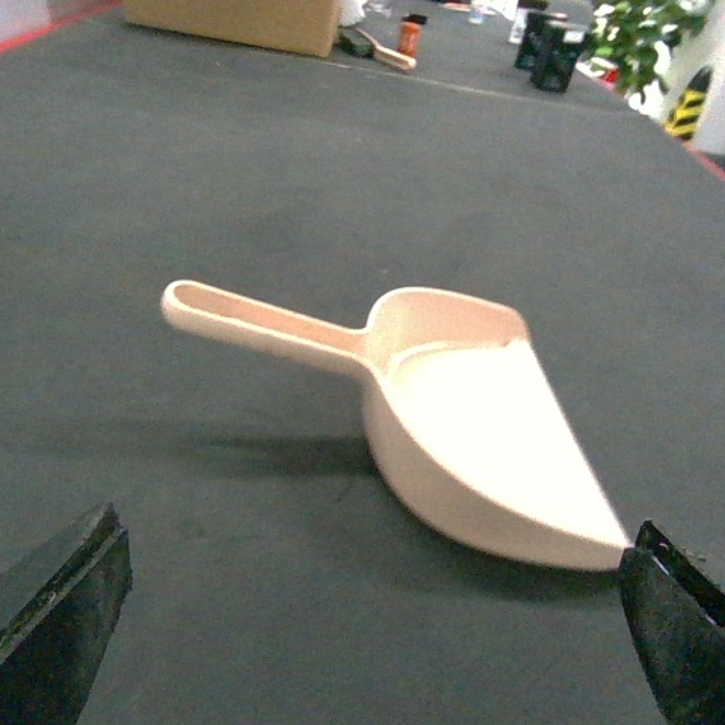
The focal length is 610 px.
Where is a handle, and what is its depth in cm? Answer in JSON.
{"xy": [195, 308], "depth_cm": 32.7}
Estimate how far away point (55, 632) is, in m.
0.078
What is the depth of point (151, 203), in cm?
65.0
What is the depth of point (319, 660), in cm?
28.6
